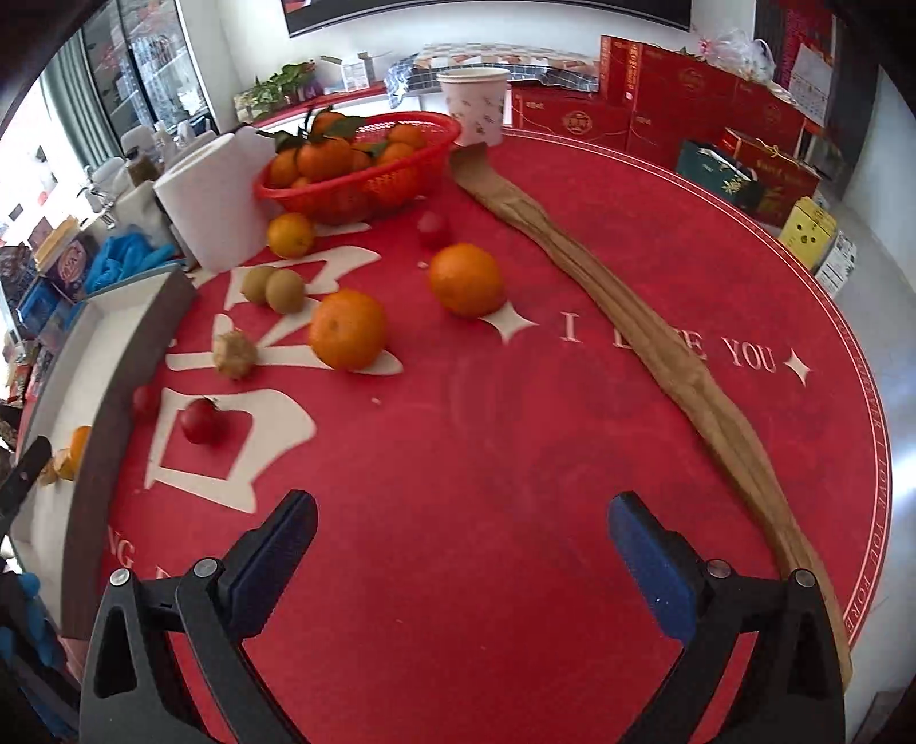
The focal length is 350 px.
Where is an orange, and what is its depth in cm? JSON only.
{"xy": [465, 280], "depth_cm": 15.4}
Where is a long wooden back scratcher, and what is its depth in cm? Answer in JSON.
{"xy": [675, 368], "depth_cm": 14.4}
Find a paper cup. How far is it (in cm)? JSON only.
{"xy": [475, 91], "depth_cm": 24.1}
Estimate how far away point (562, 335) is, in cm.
16.8
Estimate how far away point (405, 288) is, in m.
0.194
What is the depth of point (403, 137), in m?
0.236
